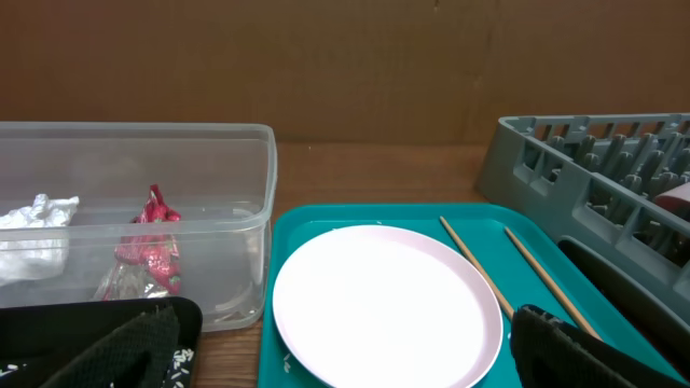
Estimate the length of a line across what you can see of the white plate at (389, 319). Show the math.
Real span ≈ 18.4 cm
Edge pixels: (273, 306), (498, 306)
Span in pixels = 498 - 273 = 225 px
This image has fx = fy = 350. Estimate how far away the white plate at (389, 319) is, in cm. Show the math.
Distance = focal length * real span / span in pixels = 350 * 18.4 / 225 = 28.6 cm
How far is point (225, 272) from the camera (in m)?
0.25
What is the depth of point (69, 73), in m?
0.52
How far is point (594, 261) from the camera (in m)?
0.34
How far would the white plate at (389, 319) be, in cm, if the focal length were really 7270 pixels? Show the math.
Distance = focal length * real span / span in pixels = 7270 * 18.4 / 225 = 594.5 cm
